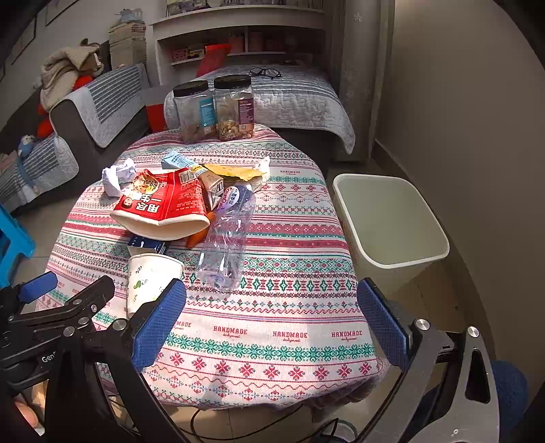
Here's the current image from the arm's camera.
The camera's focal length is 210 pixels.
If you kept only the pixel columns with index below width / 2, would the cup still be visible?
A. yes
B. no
A
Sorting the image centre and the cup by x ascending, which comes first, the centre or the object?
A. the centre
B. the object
B
